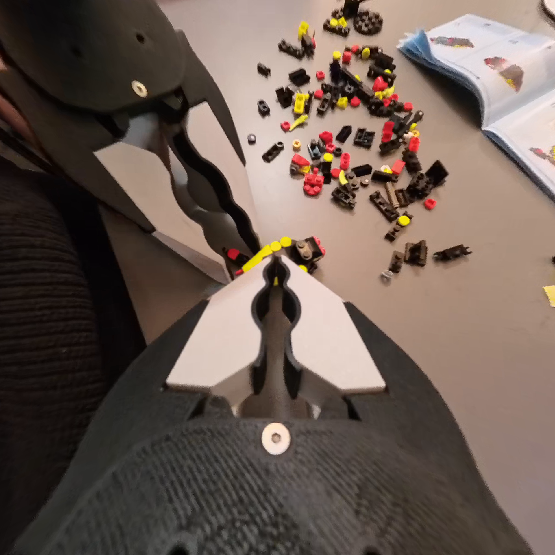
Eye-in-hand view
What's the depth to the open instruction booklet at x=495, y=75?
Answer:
21.0cm
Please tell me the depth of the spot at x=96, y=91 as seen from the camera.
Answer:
9.9cm
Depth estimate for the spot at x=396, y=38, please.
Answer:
25.1cm
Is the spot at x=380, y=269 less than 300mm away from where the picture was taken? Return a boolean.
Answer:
true
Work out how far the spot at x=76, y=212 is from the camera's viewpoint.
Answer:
19.0cm
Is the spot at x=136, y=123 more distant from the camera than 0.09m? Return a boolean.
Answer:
true
